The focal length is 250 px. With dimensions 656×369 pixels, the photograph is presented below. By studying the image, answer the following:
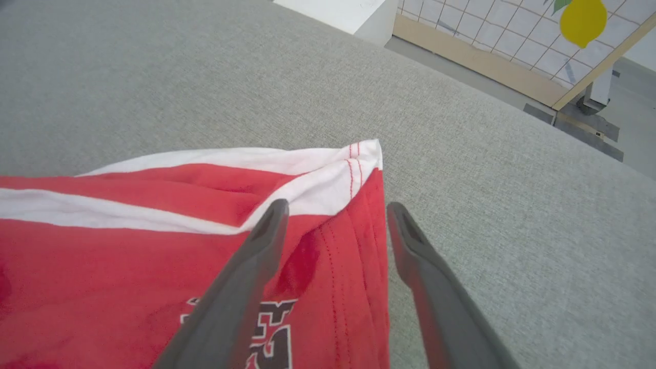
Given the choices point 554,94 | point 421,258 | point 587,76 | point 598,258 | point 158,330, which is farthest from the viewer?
point 554,94

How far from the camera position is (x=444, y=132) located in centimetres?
17.6

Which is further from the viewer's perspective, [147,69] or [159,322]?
[147,69]

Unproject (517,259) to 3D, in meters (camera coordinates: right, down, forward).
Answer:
(0.107, 0.043, 0.141)

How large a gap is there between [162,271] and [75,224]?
0.06 m

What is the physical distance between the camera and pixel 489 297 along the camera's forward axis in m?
0.13

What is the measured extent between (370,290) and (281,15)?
0.802ft

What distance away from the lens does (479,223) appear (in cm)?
14.9

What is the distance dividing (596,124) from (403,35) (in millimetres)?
518

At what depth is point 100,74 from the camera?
20.2cm

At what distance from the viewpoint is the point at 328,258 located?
12.5cm

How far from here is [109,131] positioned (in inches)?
7.04

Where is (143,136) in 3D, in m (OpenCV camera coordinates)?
(-0.130, -0.033, 0.176)

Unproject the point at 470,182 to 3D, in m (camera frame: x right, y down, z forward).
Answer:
(0.090, 0.000, 0.160)

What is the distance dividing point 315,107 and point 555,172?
6.62 inches

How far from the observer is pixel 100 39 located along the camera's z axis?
0.22 meters

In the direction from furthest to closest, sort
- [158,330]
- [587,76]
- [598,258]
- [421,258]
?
[587,76], [598,258], [158,330], [421,258]

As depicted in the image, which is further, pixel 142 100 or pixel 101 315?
pixel 142 100

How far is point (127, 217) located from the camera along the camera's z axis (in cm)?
13.3

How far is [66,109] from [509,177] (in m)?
0.33

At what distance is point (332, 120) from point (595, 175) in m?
0.18

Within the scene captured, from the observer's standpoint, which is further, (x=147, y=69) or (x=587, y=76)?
(x=587, y=76)

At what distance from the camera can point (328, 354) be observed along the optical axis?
0.11 meters
